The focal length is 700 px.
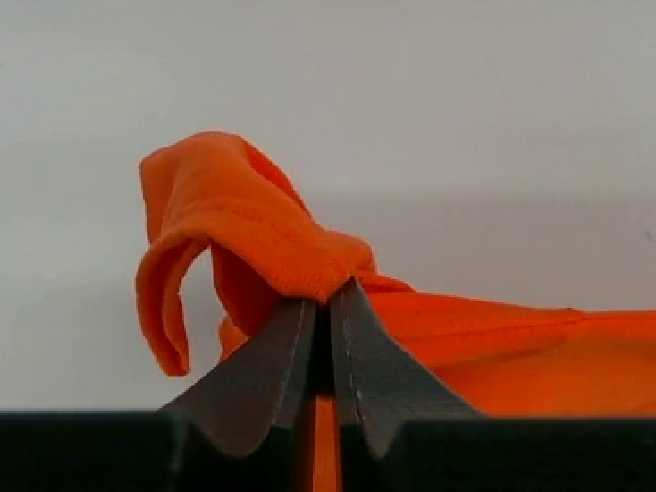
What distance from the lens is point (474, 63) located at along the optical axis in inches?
27.03

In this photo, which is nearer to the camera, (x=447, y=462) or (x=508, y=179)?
(x=447, y=462)

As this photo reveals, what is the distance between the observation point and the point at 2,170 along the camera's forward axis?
1.894ft

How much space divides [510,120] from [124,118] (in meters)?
0.359

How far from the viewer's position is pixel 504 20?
71.3 cm

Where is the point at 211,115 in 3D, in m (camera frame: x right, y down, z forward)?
(-0.104, -0.117, 0.623)

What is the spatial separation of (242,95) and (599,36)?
0.385 meters

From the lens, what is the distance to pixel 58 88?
24.02 inches

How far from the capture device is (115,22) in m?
0.643

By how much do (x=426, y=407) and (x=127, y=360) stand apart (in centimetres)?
49.1

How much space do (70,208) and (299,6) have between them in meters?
0.295

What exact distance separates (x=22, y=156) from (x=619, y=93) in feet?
1.867

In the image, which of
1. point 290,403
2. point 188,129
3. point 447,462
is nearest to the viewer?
point 447,462

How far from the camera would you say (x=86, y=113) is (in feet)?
1.987

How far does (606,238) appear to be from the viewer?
0.635 meters

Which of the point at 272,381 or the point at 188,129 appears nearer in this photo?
the point at 272,381

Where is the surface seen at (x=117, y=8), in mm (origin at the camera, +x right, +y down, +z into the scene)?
(-199, -224, 650)

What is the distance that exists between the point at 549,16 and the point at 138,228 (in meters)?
0.474

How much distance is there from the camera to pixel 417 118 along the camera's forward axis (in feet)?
2.141

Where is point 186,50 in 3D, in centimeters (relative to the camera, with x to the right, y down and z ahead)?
(-13.1, -18.1, 64.3)

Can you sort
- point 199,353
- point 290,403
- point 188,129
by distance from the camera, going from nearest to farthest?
1. point 290,403
2. point 199,353
3. point 188,129

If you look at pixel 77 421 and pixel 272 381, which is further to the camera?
pixel 272 381

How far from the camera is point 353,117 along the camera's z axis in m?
0.643
